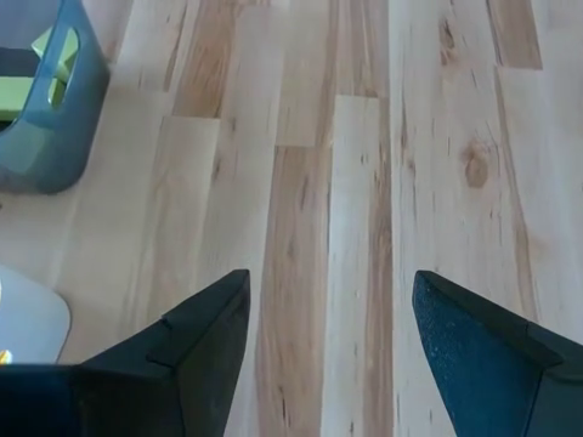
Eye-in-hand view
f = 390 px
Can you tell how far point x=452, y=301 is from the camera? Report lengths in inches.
Depth: 3.3 inches.
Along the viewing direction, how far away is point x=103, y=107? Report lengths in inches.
That's 12.3 inches.
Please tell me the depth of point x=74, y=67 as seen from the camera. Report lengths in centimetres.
26.2 centimetres or so.
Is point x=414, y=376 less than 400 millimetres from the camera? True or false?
true
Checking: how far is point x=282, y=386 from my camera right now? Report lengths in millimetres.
The depth is 245 millimetres.
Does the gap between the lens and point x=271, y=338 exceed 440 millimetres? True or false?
false
